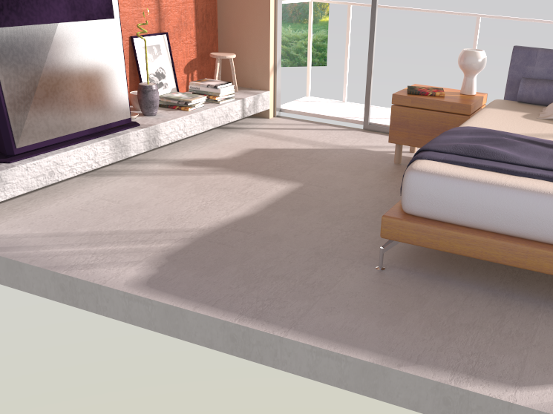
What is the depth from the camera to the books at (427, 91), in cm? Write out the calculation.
Opposite edges: (406, 89), (444, 92)
Actual size across the line of sight ≈ 30.2 cm
Size in the image = √((444 − 406)² + (92 − 89)²) = 38 px
Focal length ≈ 660 px
Depth = focal length × actual size ÷ size in the image = 660 × 30.2 ÷ 38 = 524.5 cm
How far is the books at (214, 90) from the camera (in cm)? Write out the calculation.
Opposite edges: (189, 90), (234, 90)
Actual size across the line of sight ≈ 40.6 cm
Size in the image = 234 − 189 = 45 px
Depth = focal length × actual size ÷ size in the image = 660 × 40.6 ÷ 45 = 595.5 cm
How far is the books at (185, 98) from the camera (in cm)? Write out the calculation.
Opposite edges: (159, 97), (206, 98)
Actual size across the line of sight ≈ 39.7 cm
Size in the image = √((206 − 159)² + (98 − 97)²) = 47 px
Depth = focal length × actual size ÷ size in the image = 660 × 39.7 ÷ 47 = 557.5 cm
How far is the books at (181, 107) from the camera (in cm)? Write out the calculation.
Opposite edges: (159, 106), (202, 106)
Actual size across the line of sight ≈ 37.2 cm
Size in the image = 202 − 159 = 43 px
Depth = focal length × actual size ÷ size in the image = 660 × 37.2 ÷ 43 = 571.0 cm
